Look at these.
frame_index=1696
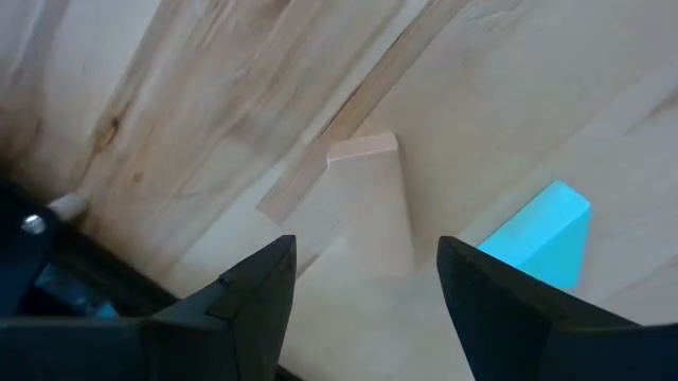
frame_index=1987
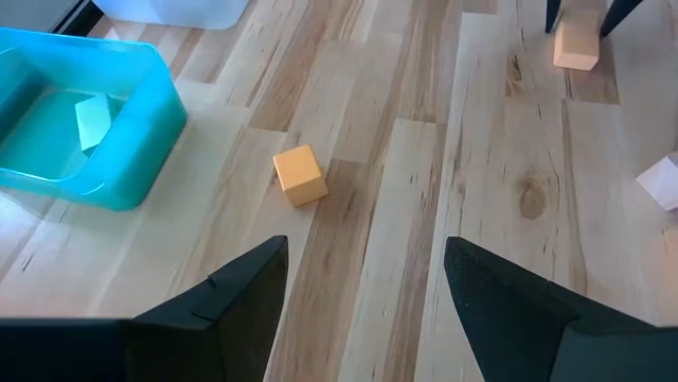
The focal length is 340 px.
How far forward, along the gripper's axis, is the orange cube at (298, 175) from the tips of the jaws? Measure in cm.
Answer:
13.6
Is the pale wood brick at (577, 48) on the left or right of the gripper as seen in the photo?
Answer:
right
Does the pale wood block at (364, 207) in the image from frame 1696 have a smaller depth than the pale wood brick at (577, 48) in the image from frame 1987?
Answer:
yes
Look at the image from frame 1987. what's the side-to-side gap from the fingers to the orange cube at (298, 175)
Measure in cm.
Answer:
left: 4.1
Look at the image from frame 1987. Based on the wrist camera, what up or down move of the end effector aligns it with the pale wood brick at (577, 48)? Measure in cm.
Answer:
up: 7.4
